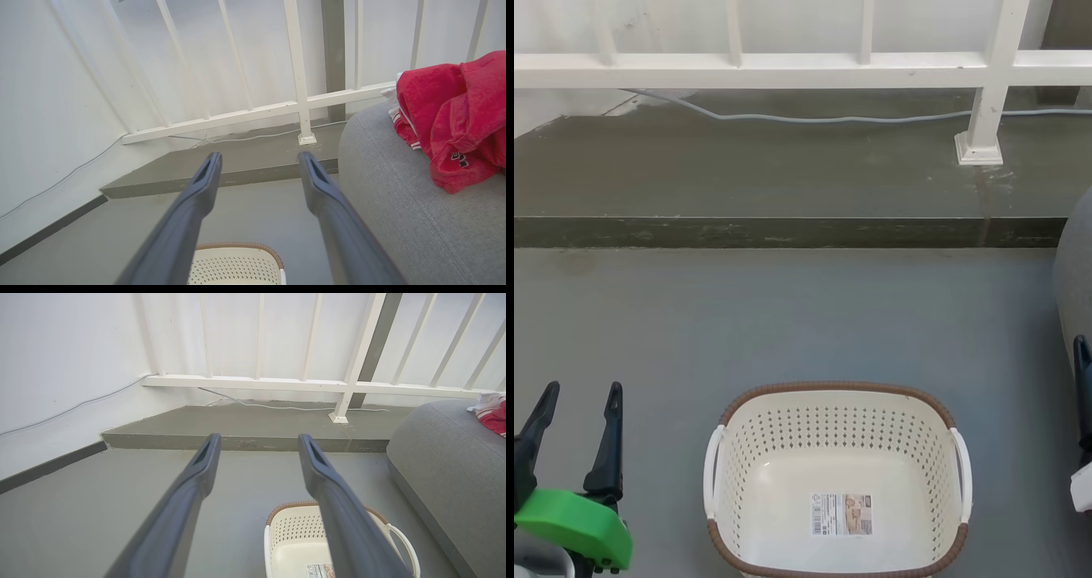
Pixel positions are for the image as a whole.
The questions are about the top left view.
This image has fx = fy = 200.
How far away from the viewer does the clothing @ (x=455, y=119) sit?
About 0.195 meters.

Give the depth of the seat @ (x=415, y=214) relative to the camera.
About 0.242 meters.

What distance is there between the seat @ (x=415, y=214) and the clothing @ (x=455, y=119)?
About 0.126 meters.

